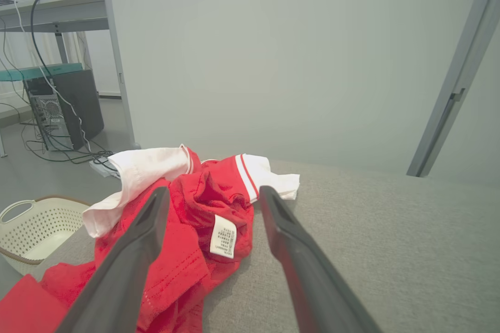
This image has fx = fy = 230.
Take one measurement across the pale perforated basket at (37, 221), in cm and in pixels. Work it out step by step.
Real size ≈ 23.7 cm
Endpoints: (2, 254), (65, 197)
Apparent size = √((65 − 2)² + (254 − 197)²) = 85 px
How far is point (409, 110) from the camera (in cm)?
60.0
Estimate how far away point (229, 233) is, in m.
0.179
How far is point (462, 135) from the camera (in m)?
0.591
